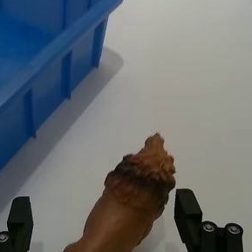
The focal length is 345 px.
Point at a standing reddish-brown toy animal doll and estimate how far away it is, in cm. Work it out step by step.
Location: (123, 201)
Edges: (98, 199), (150, 230)
Size in pixels = sqrt((150 - 98)^2 + (230 - 199)^2) = 61 px
True size: about 3.1 cm
Depth = focal length * true size / size in pixels = 345 * 3.1 / 61 = 17.5 cm
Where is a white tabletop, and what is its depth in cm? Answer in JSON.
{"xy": [251, 80], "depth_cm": 32.4}
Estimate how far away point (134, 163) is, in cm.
17.1
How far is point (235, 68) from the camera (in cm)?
33.3
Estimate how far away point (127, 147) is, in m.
0.259
